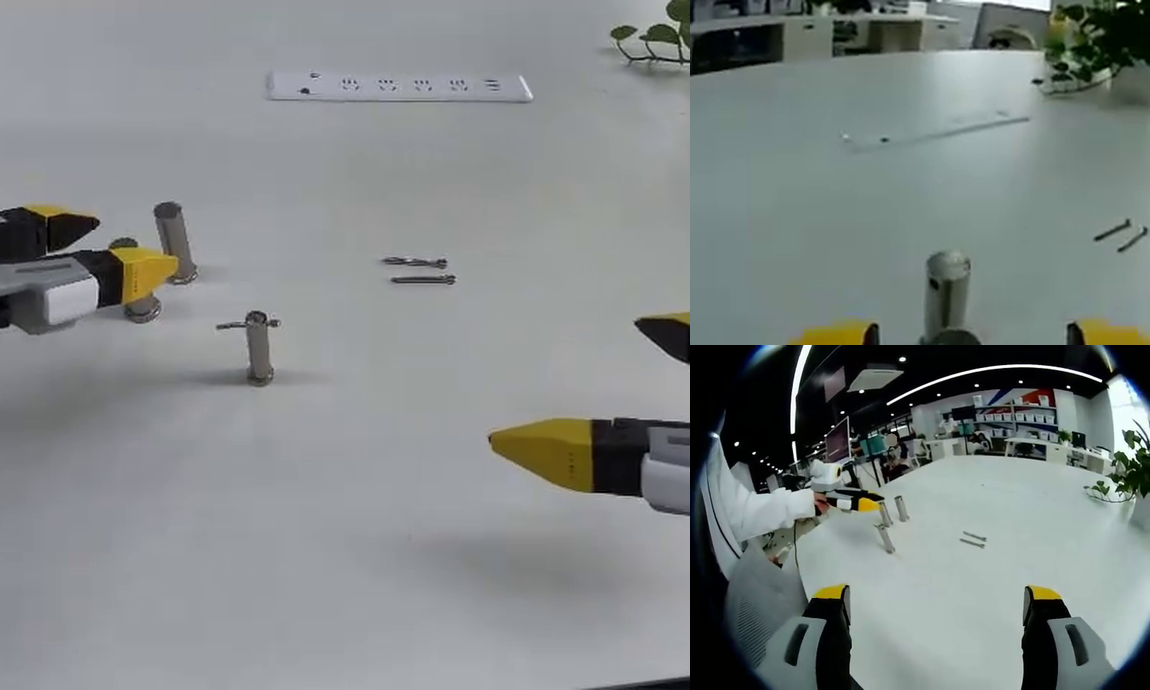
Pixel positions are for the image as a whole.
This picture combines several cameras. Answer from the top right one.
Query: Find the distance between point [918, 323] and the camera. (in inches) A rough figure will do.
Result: 8 inches
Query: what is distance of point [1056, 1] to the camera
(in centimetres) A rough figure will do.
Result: 262 centimetres
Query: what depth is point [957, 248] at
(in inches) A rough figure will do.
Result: 11 inches
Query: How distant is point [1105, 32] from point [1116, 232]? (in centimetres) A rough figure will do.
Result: 63 centimetres
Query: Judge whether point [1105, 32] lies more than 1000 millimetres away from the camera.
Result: nope
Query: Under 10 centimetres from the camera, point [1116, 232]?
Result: nope
